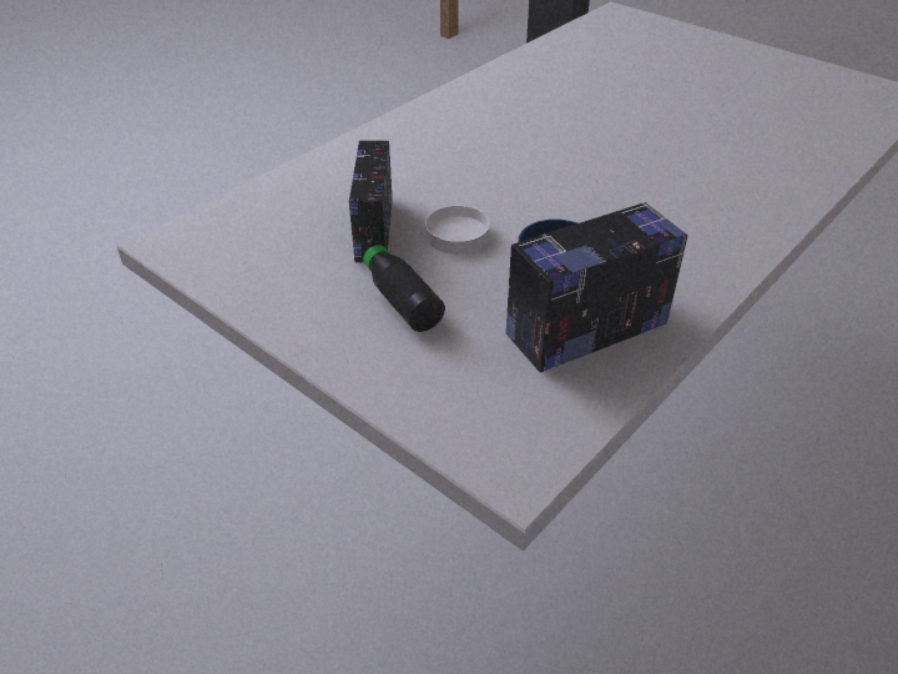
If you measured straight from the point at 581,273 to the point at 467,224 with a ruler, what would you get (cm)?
28.5

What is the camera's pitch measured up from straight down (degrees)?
48

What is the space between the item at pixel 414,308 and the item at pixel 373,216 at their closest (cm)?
0.9

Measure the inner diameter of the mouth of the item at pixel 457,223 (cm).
7.6

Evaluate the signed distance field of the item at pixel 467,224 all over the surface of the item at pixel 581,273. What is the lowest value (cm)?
14.5

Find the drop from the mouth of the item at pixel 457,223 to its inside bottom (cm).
1.4

